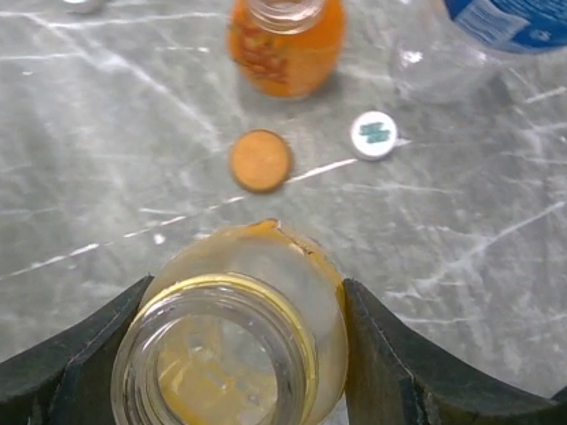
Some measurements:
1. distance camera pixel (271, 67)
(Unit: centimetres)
Depth: 29.5 cm.
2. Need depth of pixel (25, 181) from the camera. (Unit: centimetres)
Maybe 35.2 cm.
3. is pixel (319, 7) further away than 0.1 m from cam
yes
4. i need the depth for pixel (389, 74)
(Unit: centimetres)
It's roughly 35.2 cm from the lens.
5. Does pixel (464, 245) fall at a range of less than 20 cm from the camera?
no
